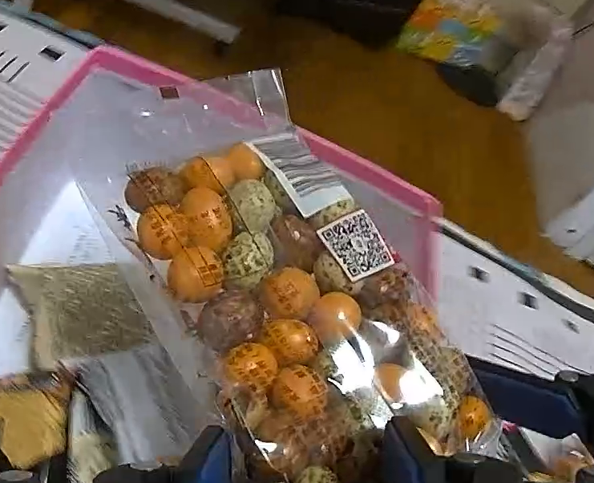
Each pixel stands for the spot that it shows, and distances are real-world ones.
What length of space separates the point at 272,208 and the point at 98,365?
0.115m

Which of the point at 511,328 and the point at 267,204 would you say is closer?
the point at 267,204

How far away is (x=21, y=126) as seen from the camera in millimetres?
369

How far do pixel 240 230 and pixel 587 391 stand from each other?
121 mm

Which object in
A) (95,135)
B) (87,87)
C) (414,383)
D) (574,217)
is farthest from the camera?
(574,217)

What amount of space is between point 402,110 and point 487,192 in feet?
0.964

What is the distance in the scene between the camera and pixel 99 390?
23.6cm

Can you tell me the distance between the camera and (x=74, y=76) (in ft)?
0.903

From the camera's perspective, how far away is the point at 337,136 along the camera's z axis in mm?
1276

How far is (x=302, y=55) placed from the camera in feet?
4.591

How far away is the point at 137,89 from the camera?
1.013ft

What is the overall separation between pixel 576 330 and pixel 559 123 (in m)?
1.212

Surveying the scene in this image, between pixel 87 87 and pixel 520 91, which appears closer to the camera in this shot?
pixel 87 87

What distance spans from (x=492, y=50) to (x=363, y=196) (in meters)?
1.598

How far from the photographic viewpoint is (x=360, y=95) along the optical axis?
1.413 meters

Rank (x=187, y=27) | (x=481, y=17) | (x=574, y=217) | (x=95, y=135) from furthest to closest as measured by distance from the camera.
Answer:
(x=481, y=17), (x=574, y=217), (x=187, y=27), (x=95, y=135)

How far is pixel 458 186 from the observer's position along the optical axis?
1.388 m

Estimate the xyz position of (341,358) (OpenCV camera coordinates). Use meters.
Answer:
(0.013, 0.033, 0.166)

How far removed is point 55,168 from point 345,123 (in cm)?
105.7

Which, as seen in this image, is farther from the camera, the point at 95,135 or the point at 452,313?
the point at 452,313

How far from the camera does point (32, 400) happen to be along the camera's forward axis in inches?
8.92

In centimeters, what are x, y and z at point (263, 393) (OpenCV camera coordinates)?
(-0.9, 4.0, 15.5)

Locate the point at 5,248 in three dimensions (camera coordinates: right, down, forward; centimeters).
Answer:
(-14.7, 0.1, 27.8)
